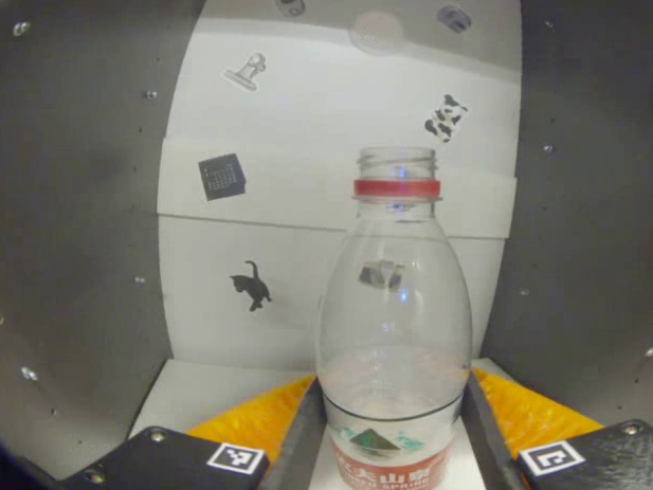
**Is point [489, 88] more than 65 cm from where the picture was taken? True or false?**
false

**What's the 3D distance the black cat at pixel [250, 287] to the white back panel at pixel [342, 107]? Roughly is fine.**
22 cm

**Length of the straight line joining the dark cube at pixel [221, 176] and the cow-patterned scrap at pixel [445, 119]? Roughly is fine.**
23 cm

**How far is point [233, 116] from me, looking through this camera? Roughly is fine.**
29 cm

